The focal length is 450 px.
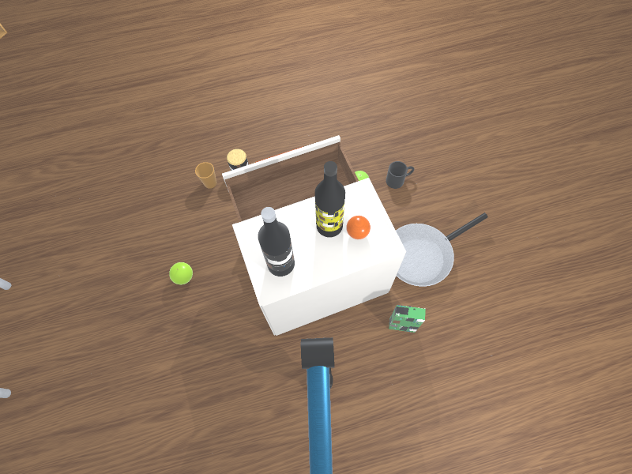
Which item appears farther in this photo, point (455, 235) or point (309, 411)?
point (455, 235)

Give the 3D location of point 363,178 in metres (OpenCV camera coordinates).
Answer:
(0.180, -0.222, 1.685)

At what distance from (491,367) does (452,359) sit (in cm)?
12.7

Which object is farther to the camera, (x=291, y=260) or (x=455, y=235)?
(x=455, y=235)

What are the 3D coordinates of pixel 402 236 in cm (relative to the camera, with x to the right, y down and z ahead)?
(31.8, -0.1, 164.5)

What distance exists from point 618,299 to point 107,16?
2.500 m

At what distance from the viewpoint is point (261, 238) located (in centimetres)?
103.9

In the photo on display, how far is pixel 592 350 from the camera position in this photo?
4.832ft

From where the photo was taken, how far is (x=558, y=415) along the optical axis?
1393 mm

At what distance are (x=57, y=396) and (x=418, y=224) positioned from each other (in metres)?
1.344

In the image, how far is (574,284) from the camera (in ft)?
5.142

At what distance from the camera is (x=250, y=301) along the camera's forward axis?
5.135ft

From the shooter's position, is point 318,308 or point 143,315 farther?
point 143,315

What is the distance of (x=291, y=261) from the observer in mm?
1176

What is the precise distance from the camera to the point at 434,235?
1630mm

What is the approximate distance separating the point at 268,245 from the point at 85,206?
3.464 feet

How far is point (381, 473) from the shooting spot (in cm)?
133.7
